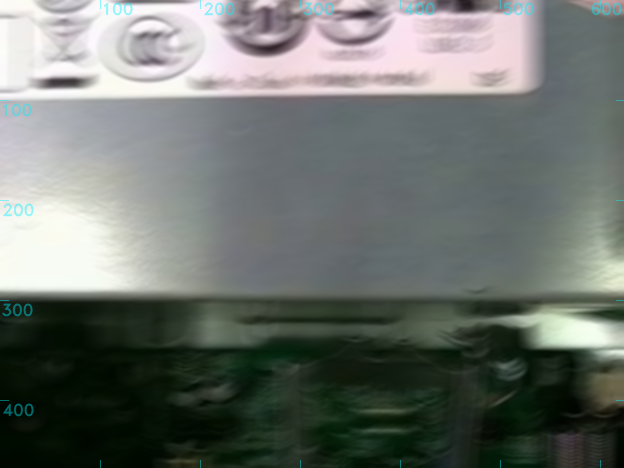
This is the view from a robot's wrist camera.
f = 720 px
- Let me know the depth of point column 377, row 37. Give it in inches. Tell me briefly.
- 3 in or so.
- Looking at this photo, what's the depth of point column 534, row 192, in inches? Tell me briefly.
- Roughly 3 in from the viewpoint.
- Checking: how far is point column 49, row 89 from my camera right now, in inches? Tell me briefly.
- About 3 in from the camera.
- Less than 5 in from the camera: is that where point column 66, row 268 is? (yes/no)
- yes
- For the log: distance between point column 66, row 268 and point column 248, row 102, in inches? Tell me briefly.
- The distance is about 1 in.
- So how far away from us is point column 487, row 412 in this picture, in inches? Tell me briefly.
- Approximately 8 in.
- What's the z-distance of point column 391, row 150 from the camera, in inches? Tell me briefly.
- It's roughly 3 in from the lens.
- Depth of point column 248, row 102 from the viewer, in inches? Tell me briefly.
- Roughly 3 in.
